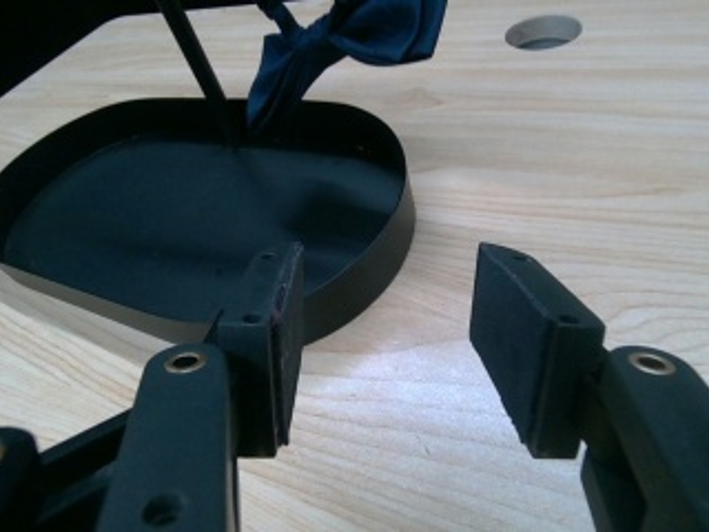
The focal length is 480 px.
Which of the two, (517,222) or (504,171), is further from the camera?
(504,171)

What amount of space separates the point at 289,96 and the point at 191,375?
19.5 centimetres

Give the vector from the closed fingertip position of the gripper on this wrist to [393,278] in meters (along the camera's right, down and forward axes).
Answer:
(0.010, -0.003, 0.108)

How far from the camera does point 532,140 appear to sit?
26.2 cm

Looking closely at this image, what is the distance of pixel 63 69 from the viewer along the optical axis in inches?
20.91

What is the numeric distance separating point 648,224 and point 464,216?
79 millimetres

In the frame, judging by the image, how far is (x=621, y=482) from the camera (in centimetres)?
6.7

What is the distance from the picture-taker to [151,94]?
42.8 cm

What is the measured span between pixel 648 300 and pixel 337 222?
0.14 m

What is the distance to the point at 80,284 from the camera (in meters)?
0.27

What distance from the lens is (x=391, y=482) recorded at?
0.16 meters

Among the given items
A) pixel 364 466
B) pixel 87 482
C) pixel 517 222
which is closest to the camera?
pixel 87 482

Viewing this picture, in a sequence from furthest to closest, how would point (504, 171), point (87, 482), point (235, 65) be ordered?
point (235, 65)
point (504, 171)
point (87, 482)

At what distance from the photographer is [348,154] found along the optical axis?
0.29m

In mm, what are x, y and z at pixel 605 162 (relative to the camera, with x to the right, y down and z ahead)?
(124, -51, 238)

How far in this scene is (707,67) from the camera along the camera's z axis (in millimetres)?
267

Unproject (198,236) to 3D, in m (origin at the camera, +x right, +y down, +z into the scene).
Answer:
(-0.090, -0.017, 0.275)

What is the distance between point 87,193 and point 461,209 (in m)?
0.26

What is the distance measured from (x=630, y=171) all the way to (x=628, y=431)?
0.20 meters

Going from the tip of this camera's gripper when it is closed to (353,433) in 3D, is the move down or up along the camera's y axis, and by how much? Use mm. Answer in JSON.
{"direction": "down", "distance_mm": 54}

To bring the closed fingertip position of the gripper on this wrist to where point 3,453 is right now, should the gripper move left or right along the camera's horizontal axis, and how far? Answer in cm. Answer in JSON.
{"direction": "left", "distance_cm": 4.9}

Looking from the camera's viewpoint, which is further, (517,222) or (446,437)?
(517,222)

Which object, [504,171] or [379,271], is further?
[504,171]

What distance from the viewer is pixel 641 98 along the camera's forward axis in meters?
0.26

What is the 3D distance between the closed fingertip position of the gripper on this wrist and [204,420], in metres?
0.06

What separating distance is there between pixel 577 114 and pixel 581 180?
0.06 m

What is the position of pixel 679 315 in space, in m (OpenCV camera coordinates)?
(0.120, 0.018, 0.179)
